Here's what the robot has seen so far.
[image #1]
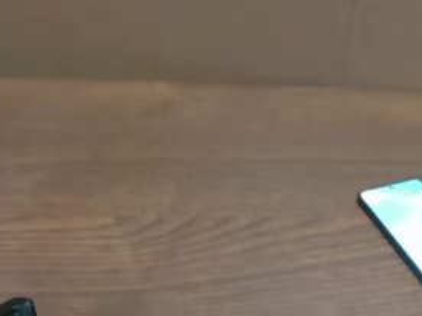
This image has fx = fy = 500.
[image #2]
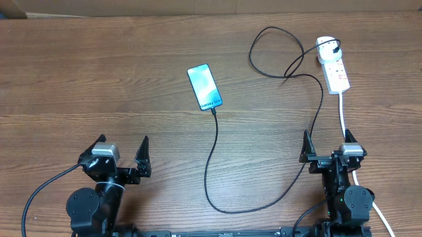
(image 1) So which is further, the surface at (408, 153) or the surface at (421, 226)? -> the surface at (408, 153)
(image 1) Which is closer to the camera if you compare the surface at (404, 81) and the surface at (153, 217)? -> the surface at (153, 217)
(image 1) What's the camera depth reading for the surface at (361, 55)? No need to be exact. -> about 64 cm
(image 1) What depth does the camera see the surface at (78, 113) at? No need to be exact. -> about 60 cm
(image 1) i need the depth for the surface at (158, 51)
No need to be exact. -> about 66 cm
